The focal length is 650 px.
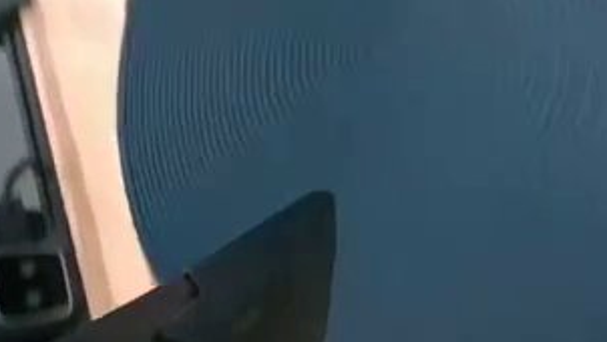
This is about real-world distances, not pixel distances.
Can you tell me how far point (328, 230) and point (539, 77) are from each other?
207 mm

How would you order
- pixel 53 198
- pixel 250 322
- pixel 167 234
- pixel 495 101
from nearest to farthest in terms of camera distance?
pixel 250 322 → pixel 495 101 → pixel 167 234 → pixel 53 198

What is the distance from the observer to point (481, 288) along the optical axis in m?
0.29

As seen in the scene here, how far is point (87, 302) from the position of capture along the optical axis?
44.2cm

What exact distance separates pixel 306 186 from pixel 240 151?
0.161 ft

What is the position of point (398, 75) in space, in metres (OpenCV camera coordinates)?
(0.048, -0.047, 0.318)

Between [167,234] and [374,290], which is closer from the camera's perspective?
[374,290]

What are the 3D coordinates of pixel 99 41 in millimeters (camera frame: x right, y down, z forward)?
(-132, -87, 456)

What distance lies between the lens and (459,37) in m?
0.30

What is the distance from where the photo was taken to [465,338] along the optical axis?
0.29m

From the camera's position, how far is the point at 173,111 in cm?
40.8

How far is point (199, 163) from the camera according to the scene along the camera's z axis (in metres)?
0.39

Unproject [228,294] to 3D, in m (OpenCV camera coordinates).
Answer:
(-0.007, 0.013, 0.073)

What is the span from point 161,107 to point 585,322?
0.892 ft

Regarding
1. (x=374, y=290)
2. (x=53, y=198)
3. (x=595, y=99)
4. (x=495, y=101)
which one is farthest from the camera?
(x=53, y=198)

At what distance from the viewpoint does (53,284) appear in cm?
43.1

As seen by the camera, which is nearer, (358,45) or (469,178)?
(469,178)

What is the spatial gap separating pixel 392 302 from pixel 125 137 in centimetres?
20.9

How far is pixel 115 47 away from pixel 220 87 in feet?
0.33

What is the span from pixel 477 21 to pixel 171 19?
7.95 inches

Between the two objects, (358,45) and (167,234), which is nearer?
(358,45)

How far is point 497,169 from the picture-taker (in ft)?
0.94

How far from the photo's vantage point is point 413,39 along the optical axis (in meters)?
0.31
